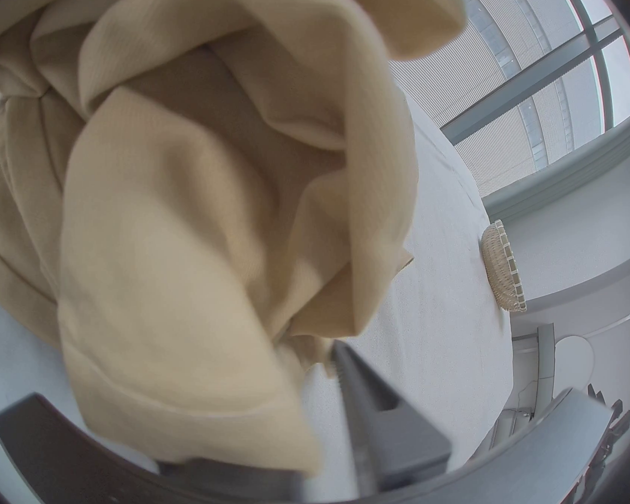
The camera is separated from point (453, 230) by 32 centimetres.
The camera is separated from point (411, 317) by 17 centimetres.
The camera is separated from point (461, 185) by 55 centimetres.
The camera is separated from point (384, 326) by 14 centimetres.
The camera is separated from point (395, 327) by 15 centimetres.
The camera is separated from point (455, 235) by 32 centimetres.
